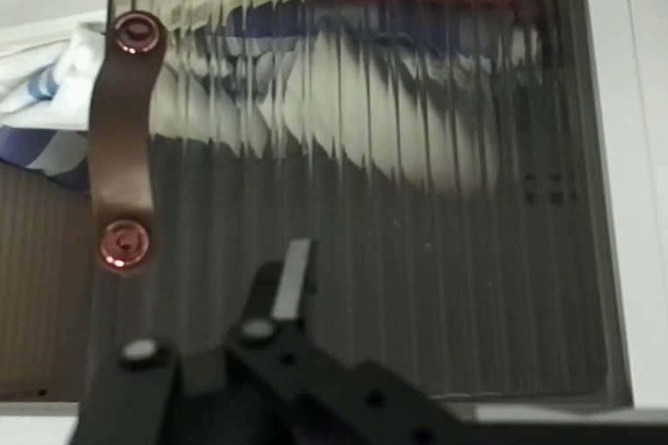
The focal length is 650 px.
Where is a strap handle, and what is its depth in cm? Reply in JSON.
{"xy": [122, 150], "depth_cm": 22.6}
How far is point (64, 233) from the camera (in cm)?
55.4
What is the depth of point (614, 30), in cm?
29.2
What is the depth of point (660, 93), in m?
0.282
